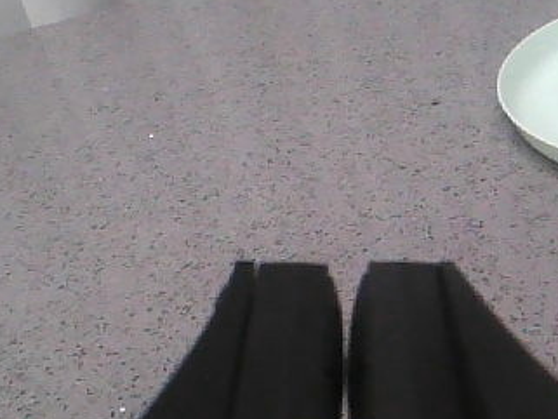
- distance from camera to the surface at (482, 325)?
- around 9.6cm
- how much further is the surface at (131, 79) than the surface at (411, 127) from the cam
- around 17.1cm
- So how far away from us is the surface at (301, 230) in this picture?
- around 44.7cm
